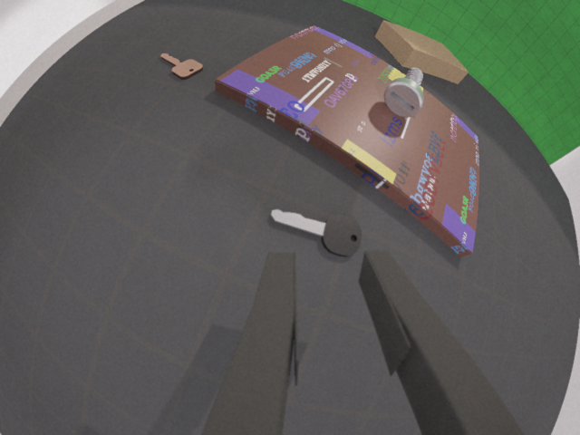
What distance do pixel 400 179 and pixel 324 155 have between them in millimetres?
51

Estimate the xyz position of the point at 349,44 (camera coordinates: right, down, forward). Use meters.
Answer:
(0.062, -0.180, 0.183)

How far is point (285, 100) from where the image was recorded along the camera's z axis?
0.135 m

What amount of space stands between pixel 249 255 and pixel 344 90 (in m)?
0.137

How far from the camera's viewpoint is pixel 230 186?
0.121 m

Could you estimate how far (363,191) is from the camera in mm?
136

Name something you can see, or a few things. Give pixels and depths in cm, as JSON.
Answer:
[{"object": "bolt", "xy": [405, 94], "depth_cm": 13.3}, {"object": "book", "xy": [362, 127], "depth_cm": 14.0}, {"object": "key", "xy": [328, 231], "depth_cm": 11.9}, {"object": "box", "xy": [420, 53], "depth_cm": 19.0}]

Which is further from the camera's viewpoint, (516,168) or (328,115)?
(516,168)

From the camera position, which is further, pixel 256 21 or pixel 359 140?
pixel 256 21

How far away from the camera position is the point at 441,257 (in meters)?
0.133

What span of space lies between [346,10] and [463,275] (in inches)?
16.21

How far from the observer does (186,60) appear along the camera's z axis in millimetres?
151

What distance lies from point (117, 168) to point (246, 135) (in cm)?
8.7

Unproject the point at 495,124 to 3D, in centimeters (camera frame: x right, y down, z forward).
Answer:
(33.5, -15.2, 24.0)

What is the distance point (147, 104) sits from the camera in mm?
129

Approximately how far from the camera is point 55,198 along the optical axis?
95 millimetres

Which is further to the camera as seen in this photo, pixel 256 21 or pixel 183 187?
pixel 256 21

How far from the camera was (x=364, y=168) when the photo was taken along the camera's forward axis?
0.430ft
